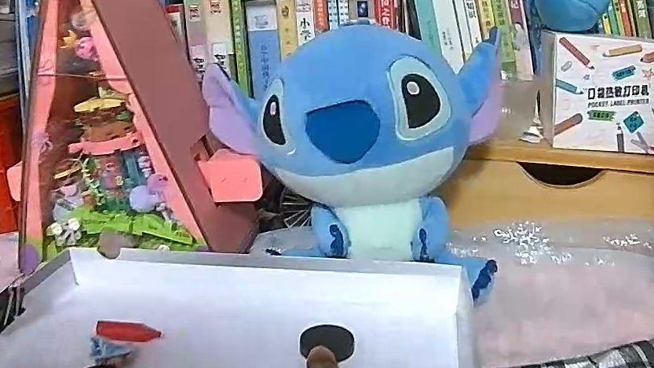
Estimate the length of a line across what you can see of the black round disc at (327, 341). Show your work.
Physical size ≈ 3.3 cm
Opposite edges: (300, 337), (354, 346)
Size in the image = √((354 − 300)² + (346 − 337)²) = 55 px
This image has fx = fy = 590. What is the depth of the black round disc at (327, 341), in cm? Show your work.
Depth = focal length × physical size ÷ size in the image = 590 × 3.3 ÷ 55 = 35.4 cm
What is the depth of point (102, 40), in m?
0.36
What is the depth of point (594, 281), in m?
0.40
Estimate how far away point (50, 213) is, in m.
0.45
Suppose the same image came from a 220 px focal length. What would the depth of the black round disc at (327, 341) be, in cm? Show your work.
Depth = focal length × physical size ÷ size in the image = 220 × 3.3 ÷ 55 = 13.2 cm
